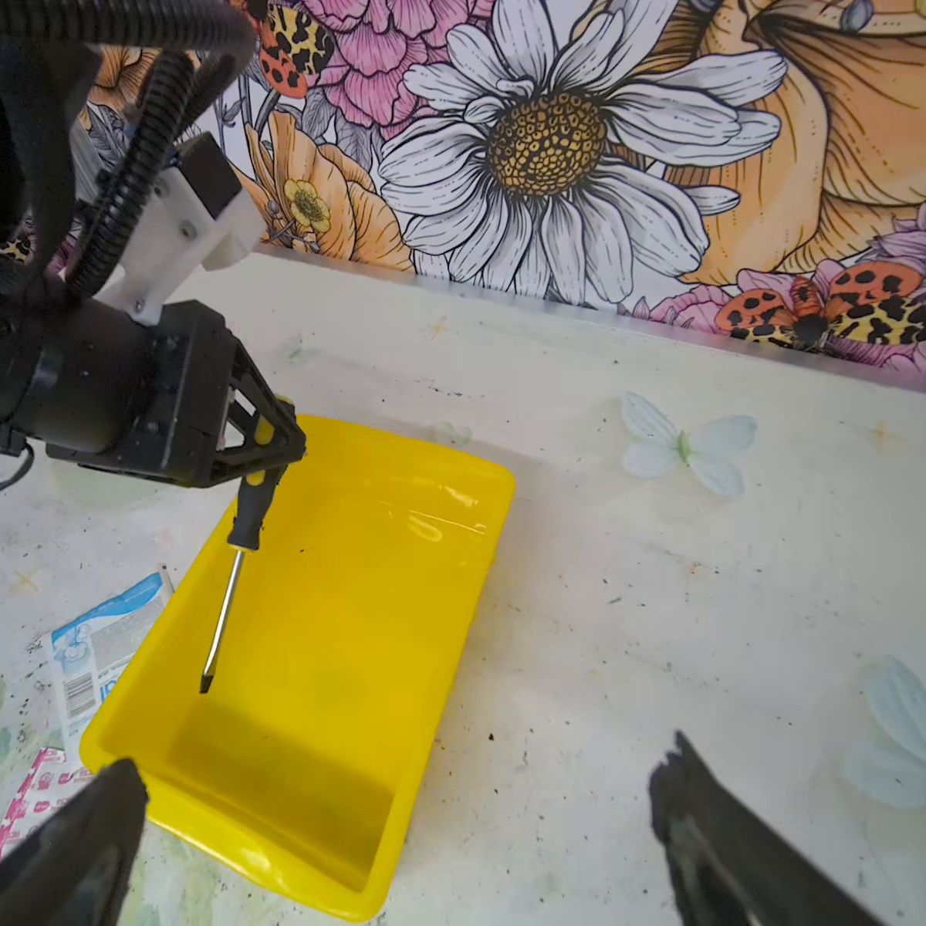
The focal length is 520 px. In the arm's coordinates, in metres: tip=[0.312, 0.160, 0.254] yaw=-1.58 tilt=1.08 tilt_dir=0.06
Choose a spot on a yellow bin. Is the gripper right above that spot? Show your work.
Yellow bin: pixel (282, 763)
Spot straight below the gripper: (453, 841)
Offset right in the picture: about -0.104 m
Offset up in the picture: about 0.040 m
Picture right, in the arm's axes = (cos(yaw), sin(yaw)) = (cos(-1.58), sin(-1.58)) = (-0.009, -1.000)
Picture up, in the arm's axes = (-sin(yaw), cos(yaw)) = (1.000, -0.009)
Move = offset right * picture right + offset up * picture up = -0.104 * (-0.009, -1.000) + 0.040 * (1.000, -0.009) = (0.041, 0.104) m
New position = tip + move = (0.312, 0.160) + (0.041, 0.104) = (0.353, 0.264) m
Distance to move = sqrt(0.041^2 + 0.104^2) = 0.112 m
Lined up (within 0.02 m)? 0.112 >= 0.02, so no
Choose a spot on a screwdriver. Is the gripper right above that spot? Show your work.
Screwdriver: pixel (246, 522)
Spot straight below the gripper: (453, 841)
Offset right in the picture: about -0.097 m
Offset up in the picture: about 0.132 m
Picture right, in the arm's axes = (cos(yaw), sin(yaw)) = (cos(-1.58), sin(-1.58)) = (-0.009, -1.000)
Picture up, in the arm's axes = (-sin(yaw), cos(yaw)) = (1.000, -0.009)
Move = offset right * picture right + offset up * picture up = -0.097 * (-0.009, -1.000) + 0.132 * (1.000, -0.009) = (0.133, 0.096) m
New position = tip + move = (0.312, 0.160) + (0.133, 0.096) = (0.445, 0.256) m
Distance to move = sqrt(0.133^2 + 0.096^2) = 0.164 m
Lined up (within 0.02 m)? 0.164 >= 0.02, so no
